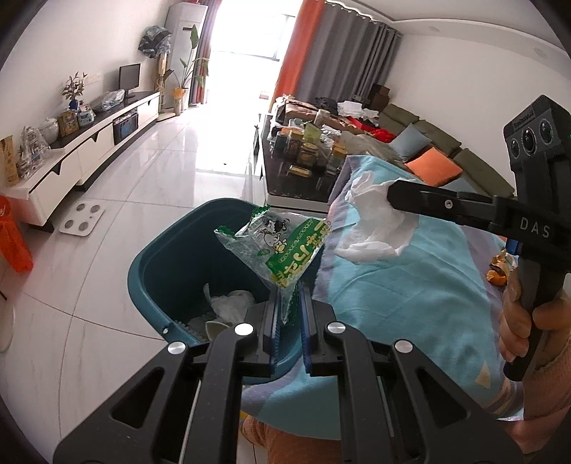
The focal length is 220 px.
Please estimate how far the teal bin at [161, 271] lies from the crumpled white tissue at [375, 228].
A: 16 cm
B: 22 cm
Answer:
B
Need the camera-distance difference: the white tiled floor at [143, 186] minus the surface at [470, 279].
A: 65 cm
B: 161 cm
C: 252 cm
D: 102 cm
Answer:
D
distance from camera to the teal bin at [161, 271]?
A: 21 cm
B: 33 cm
Answer:
A
please estimate depth for the teal cloth at [410, 303]
A: 7 cm
B: 16 cm
Answer:
B
Quick one: depth of the crumpled white tissue at [375, 228]?
A: 15 cm
B: 33 cm
C: 23 cm
Answer:
A
How far are the teal cloth at [410, 303] and the surface at [345, 70] from each other?
A: 246 cm
B: 599 cm
C: 934 cm
D: 384 cm
Answer:
D
